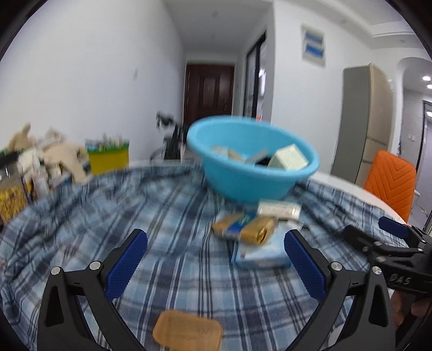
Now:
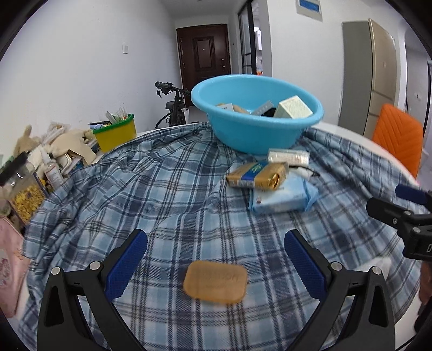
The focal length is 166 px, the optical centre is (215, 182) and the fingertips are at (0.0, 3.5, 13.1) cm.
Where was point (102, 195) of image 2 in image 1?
[83, 220]
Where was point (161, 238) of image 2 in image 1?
[135, 279]
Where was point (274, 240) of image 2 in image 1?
[256, 296]
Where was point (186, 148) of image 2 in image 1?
[175, 189]
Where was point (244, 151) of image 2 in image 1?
[233, 199]
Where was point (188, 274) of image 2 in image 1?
[159, 321]
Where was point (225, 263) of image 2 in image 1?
[200, 315]
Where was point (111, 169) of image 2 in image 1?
[97, 196]
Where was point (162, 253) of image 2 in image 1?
[134, 295]
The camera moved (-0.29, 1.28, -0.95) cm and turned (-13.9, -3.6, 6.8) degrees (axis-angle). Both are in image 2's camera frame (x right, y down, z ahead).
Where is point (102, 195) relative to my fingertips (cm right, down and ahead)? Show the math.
Match in image 1: (83, 220)
Lens distortion: too large to triangulate
Depth ≈ 24.3 cm
Right of the camera ≈ -19.9 cm
Down from the camera ≈ 2.3 cm
Offset = (right, down, depth) − fingertips = (-19.9, 2.3, 24.3) − (0.0, 3.5, 13.1) = (-19.9, -1.2, 11.2) cm
Between the fingers? no
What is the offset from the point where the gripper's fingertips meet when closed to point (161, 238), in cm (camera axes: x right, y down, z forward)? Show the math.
Match in image 1: (135, 279)
Lens distortion: too large to triangulate
Depth ≈ 19.5 cm
Right of the camera ≈ -6.9 cm
Down from the camera ≈ 7.1 cm
Offset = (right, down, depth) − fingertips = (-6.9, 7.1, 19.5) − (0.0, 3.5, 13.1) = (-6.9, 3.6, 6.4) cm
Between the fingers? no
